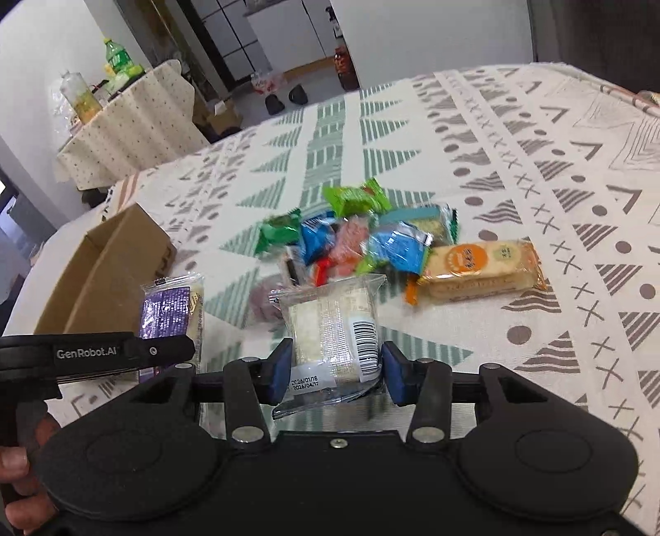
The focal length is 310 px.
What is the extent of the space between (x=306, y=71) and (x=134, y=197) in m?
2.25

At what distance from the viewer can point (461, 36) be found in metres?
1.04

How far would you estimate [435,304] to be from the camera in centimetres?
21.6

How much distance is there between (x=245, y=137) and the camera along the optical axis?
0.56 meters

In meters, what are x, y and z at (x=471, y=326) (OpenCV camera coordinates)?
(0.090, 0.038, 0.194)

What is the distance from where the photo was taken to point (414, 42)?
110.6 cm

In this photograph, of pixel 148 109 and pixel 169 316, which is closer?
pixel 169 316

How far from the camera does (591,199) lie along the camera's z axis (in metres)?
0.21

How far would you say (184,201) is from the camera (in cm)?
51.2

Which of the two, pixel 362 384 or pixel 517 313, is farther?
pixel 517 313

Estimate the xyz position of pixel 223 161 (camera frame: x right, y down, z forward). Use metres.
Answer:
(-0.221, -0.210, 0.537)

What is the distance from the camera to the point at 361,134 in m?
0.41

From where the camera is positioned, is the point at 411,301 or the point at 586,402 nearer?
the point at 586,402

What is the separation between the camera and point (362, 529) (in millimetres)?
34

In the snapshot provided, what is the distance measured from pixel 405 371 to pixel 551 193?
0.829ft

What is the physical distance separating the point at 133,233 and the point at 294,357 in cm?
30.3

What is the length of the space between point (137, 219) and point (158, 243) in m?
0.04
